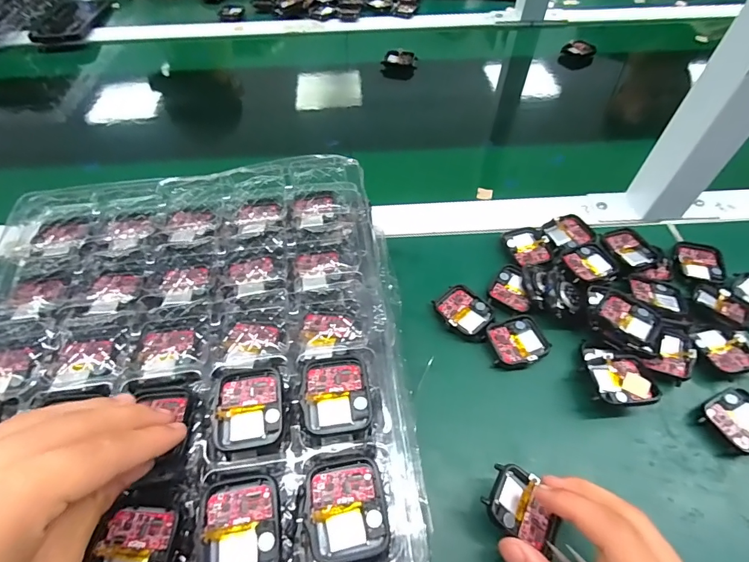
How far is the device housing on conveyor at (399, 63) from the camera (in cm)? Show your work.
Opposite edges: (380, 62), (416, 62)
Physical span ≈ 5.3 cm
Span in the image = 416 - 380 = 36 px
Focal length ≈ 410 px
Distance = focal length * physical span / span in the image = 410 * 5.3 / 36 = 60.4 cm
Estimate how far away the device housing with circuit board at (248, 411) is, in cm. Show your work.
Opposite edges: (247, 375), (247, 449)
Physical span ≈ 4.1 cm
Span in the image = 449 - 375 = 74 px
Distance = focal length * physical span / span in the image = 410 * 4.1 / 74 = 22.7 cm
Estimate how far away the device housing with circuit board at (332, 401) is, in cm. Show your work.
Opposite edges: (336, 361), (336, 433)
Physical span ≈ 4.0 cm
Span in the image = 433 - 361 = 72 px
Distance = focal length * physical span / span in the image = 410 * 4.0 / 72 = 22.8 cm
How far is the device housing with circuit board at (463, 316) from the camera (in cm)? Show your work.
Opposite edges: (433, 301), (483, 337)
Physical span ≈ 5.1 cm
Span in the image = sqrt((483 - 433)^2 + (337 - 301)^2) = 62 px
Distance = focal length * physical span / span in the image = 410 * 5.1 / 62 = 33.7 cm
